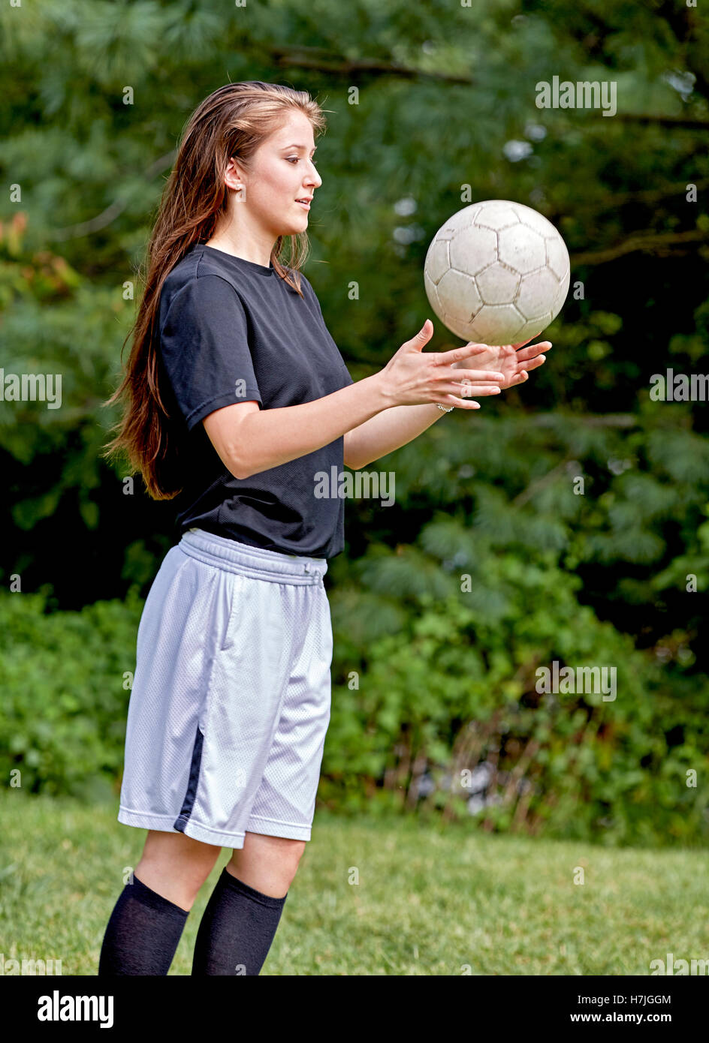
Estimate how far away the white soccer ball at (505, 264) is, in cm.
419.5
